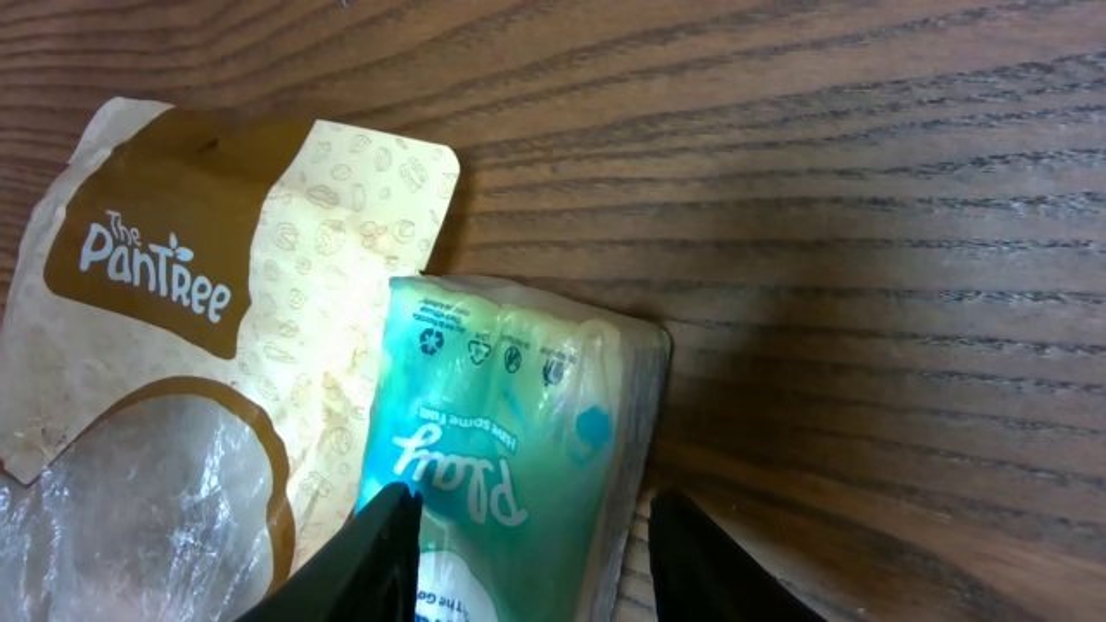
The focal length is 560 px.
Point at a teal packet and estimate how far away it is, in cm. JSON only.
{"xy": [521, 386], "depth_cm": 9.4}
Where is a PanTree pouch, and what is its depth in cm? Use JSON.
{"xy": [220, 239], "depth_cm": 13.6}
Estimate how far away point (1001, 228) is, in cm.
8.7
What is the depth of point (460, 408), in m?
0.099
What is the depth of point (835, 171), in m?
0.097
